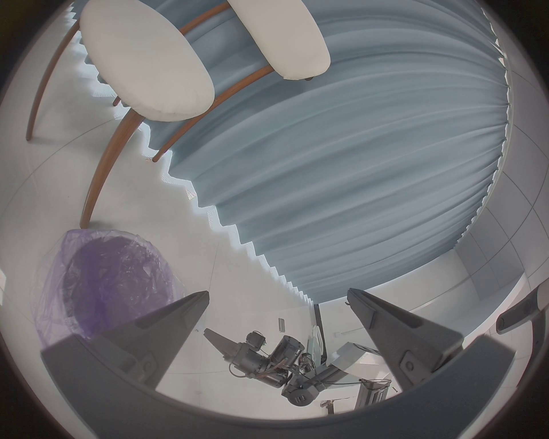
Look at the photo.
- closer to camera (point <171, 186> vs point <313, 326>): Point <171, 186>
- sensor-to-point <322, 259> distance: 125.2 cm
- nearer item, point <145, 237> vs point <241, 305>: Point <145, 237>
